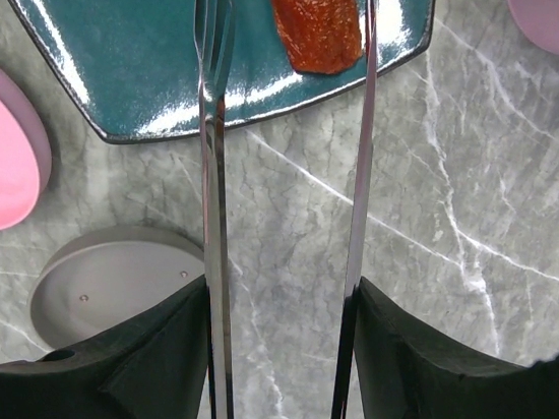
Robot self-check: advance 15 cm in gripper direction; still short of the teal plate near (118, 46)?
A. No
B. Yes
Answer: A
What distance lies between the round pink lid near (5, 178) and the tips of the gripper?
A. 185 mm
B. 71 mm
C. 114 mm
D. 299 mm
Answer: A
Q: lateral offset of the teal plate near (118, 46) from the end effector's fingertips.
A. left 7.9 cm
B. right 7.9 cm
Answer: A
